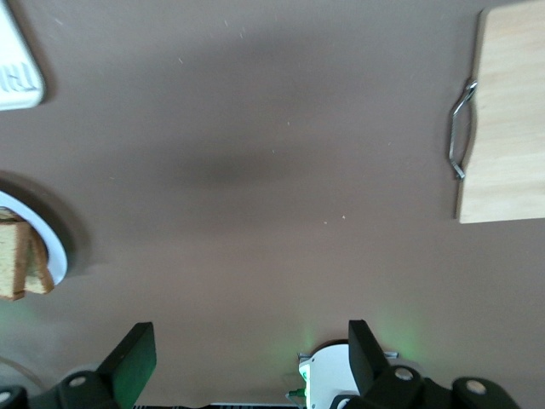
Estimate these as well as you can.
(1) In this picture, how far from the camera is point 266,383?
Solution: It's 69.8 cm away.
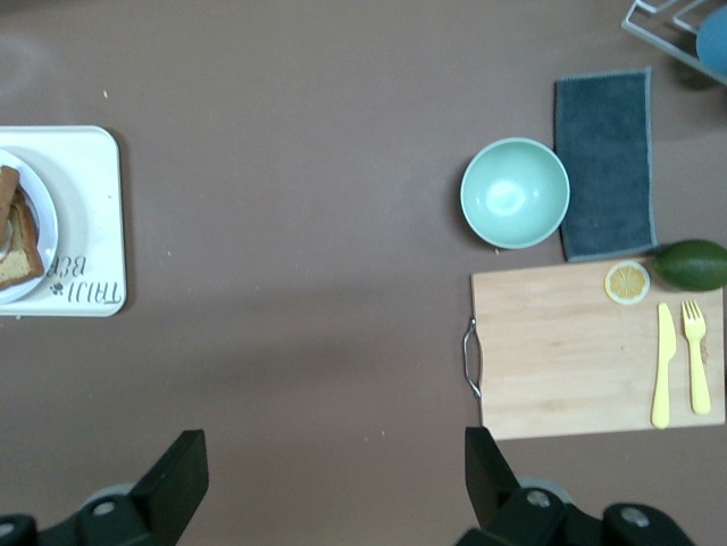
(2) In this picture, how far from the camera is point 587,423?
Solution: It's 60.6 cm away.
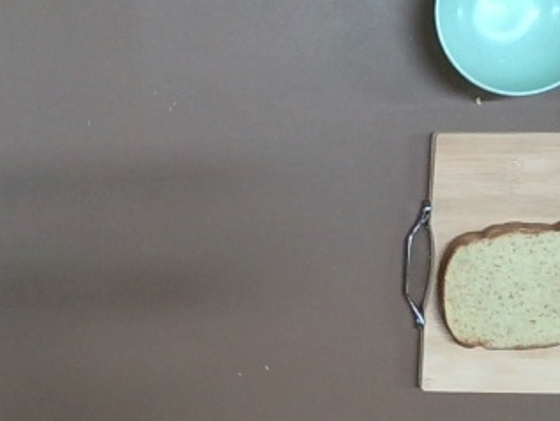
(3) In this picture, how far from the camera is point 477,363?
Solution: It's 62.6 cm away.
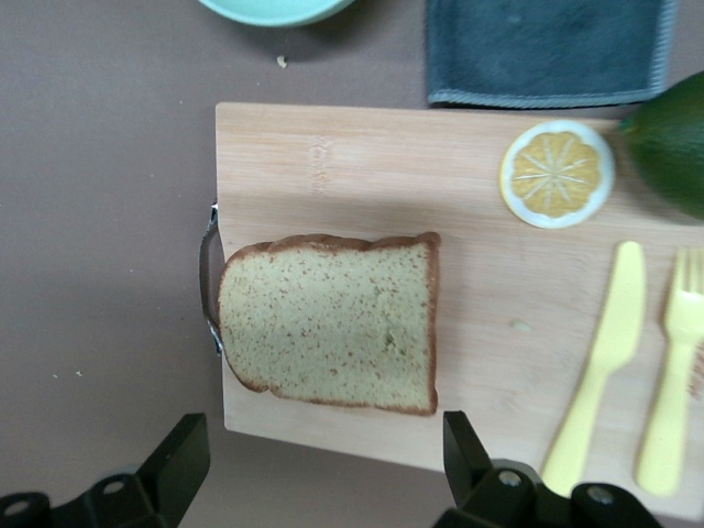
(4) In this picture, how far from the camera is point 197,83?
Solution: It's 27.3 cm away.
